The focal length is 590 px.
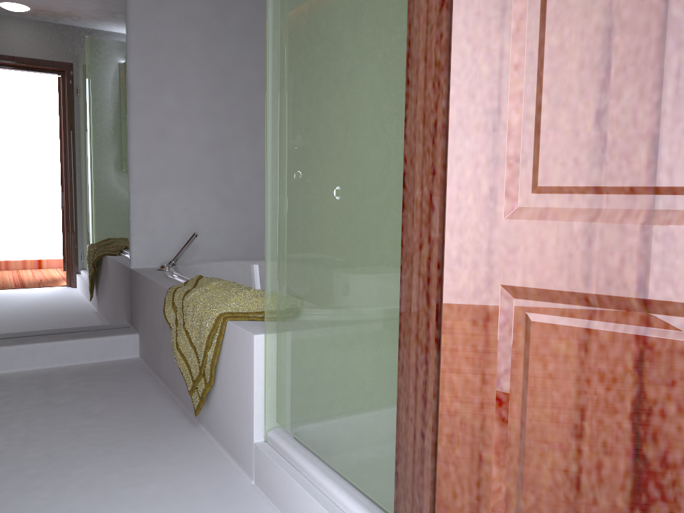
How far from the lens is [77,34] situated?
9.79 feet

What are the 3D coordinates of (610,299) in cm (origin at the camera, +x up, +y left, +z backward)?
(-5, -33, -73)

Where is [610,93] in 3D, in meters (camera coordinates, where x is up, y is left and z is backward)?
(0.20, -0.33, -0.72)

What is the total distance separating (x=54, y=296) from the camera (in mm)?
3041

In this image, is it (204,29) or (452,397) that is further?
(204,29)

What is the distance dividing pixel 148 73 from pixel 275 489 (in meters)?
2.42

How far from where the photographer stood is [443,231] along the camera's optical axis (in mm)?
896

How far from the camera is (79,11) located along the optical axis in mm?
2978

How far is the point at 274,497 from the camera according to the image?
1639 mm

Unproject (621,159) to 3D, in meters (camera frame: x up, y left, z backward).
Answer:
(0.12, -0.34, -0.72)

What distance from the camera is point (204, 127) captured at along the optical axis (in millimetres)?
3377

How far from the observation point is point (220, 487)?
1.74 m

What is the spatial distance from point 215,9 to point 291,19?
6.59ft

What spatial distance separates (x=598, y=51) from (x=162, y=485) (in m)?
1.62

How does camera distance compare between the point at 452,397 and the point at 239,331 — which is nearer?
the point at 452,397

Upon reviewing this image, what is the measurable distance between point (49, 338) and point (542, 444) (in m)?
2.80

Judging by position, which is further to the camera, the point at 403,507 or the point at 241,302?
the point at 241,302

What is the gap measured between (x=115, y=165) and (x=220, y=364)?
5.32 ft

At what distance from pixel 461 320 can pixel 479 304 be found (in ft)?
0.12

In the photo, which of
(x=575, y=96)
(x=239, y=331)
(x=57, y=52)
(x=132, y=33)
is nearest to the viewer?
(x=575, y=96)

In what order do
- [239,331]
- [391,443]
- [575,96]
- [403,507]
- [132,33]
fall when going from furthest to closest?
[132,33]
[239,331]
[391,443]
[403,507]
[575,96]

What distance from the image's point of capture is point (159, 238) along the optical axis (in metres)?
3.30

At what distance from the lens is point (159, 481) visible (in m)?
1.77
